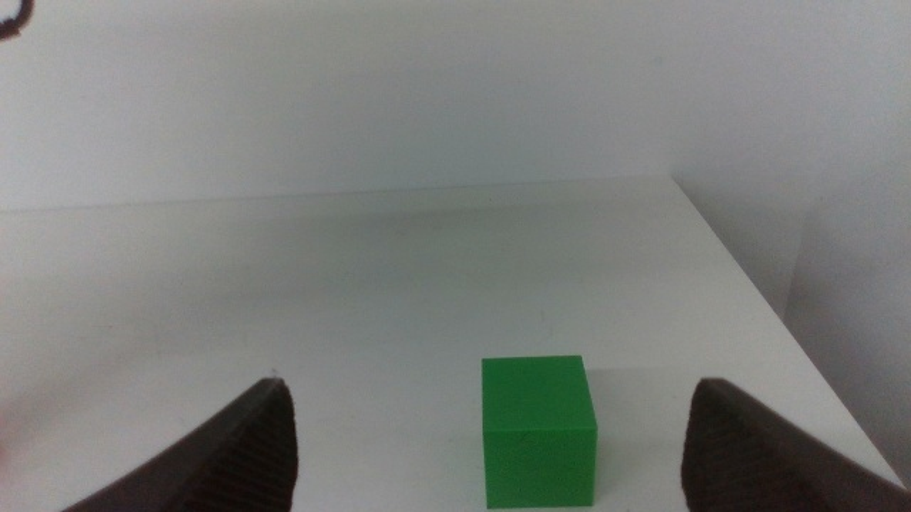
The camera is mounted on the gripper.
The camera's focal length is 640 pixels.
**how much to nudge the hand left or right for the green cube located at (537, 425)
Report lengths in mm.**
right: 29 mm

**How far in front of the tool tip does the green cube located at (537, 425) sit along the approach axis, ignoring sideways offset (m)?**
0.143 m

